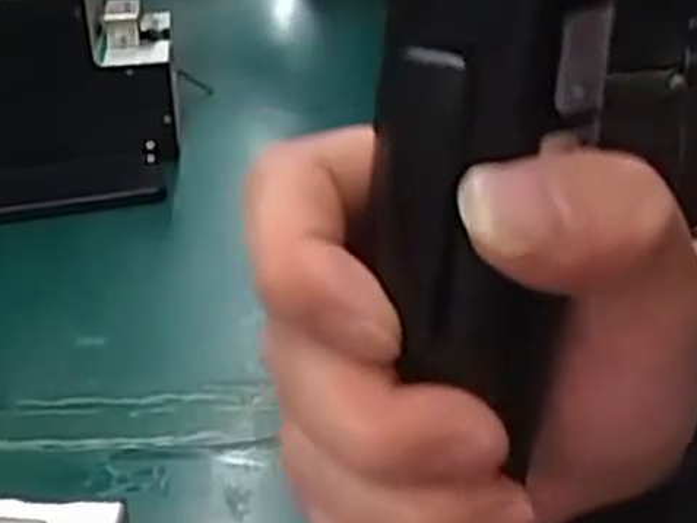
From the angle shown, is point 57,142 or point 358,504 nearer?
point 358,504

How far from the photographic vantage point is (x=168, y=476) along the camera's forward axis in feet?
1.705

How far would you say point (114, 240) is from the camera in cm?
86.1

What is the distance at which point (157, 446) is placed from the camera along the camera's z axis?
539 millimetres

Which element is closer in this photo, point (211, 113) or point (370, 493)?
point (370, 493)

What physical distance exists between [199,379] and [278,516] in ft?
0.410

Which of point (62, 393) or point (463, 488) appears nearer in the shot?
point (463, 488)

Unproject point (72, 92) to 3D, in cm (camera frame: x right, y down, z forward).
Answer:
(-20.6, -12.5, 79.6)

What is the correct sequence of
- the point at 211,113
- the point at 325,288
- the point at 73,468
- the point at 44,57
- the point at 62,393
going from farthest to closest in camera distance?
1. the point at 211,113
2. the point at 44,57
3. the point at 62,393
4. the point at 73,468
5. the point at 325,288

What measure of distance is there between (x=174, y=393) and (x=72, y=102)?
0.311 m

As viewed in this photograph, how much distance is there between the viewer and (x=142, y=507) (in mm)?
500

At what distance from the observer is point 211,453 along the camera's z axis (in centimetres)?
53.6

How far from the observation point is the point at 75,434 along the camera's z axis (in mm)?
548

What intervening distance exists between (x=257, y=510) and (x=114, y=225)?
41.6 cm

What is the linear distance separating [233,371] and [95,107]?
299 millimetres

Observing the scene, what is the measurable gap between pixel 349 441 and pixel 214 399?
1.265 feet

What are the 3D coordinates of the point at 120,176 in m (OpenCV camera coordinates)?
(-0.177, -0.066, 0.826)

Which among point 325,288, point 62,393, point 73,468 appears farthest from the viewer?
point 62,393

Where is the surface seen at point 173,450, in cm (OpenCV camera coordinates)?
(-8.9, 9.6, 53.8)

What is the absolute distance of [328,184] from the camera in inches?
7.88

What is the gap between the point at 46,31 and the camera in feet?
2.553

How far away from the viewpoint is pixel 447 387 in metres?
0.198

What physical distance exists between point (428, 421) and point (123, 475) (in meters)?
0.358
